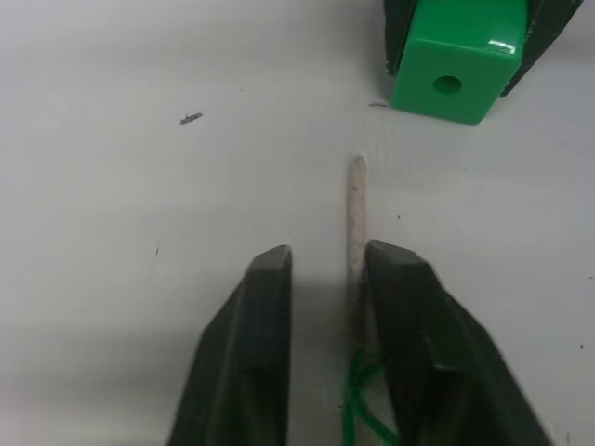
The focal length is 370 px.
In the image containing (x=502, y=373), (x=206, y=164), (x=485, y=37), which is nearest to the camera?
(x=502, y=373)

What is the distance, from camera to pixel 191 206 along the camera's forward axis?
10.8 cm

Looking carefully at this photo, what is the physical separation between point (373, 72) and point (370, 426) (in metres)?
0.103

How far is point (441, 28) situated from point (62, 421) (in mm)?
135

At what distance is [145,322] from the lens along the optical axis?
0.097 metres

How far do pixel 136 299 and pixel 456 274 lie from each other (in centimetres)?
8.6

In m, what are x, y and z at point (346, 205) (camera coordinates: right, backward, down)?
(0.014, -0.104, -0.005)

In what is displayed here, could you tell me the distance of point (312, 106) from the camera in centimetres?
11.7

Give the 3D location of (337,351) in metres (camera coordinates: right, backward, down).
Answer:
(0.010, -0.090, 0.032)

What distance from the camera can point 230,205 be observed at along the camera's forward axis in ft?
0.350

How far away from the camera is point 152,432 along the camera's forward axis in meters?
0.086

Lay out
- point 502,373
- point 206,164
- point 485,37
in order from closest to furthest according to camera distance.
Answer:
point 502,373
point 485,37
point 206,164

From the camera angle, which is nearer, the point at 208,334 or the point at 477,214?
the point at 208,334

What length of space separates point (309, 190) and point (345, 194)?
0.035ft

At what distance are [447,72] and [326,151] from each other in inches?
1.53

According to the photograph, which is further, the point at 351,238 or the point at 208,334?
the point at 351,238

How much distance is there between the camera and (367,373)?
0.290 ft

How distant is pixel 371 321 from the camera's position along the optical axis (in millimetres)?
93

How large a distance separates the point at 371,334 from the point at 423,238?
0.030 metres

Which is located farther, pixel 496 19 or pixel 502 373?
pixel 496 19

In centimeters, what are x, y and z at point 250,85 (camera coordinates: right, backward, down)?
(-1.6, -12.1, -4.6)

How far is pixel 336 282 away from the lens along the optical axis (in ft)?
0.316

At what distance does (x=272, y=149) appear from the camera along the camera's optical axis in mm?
112
